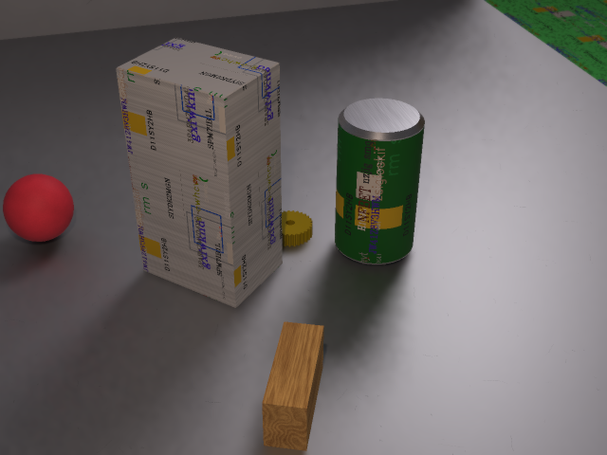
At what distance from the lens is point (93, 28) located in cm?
109.8

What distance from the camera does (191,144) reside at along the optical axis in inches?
22.09

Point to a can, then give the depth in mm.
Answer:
(377,180), 619 mm

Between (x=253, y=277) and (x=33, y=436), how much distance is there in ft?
0.651

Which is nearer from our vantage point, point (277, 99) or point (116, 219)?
point (277, 99)

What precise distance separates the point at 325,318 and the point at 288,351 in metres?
0.089

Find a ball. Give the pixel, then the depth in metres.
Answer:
[38, 208], 0.660 metres

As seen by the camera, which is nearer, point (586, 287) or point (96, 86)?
point (586, 287)

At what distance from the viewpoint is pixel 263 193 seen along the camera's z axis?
0.607 m

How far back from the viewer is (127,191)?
763mm

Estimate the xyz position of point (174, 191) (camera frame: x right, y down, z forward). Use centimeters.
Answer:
(-9.3, -2.6, 59.4)

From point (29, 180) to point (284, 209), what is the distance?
21.8 cm

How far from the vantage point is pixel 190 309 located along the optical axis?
0.623 meters

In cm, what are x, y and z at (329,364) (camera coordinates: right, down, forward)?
(1.8, 9.6, 57.4)

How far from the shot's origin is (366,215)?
0.639 m

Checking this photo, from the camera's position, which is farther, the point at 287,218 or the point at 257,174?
the point at 287,218

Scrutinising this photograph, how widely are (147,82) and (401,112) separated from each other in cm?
19.6

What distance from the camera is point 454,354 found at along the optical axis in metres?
0.583

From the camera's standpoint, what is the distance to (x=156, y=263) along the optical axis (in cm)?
64.8
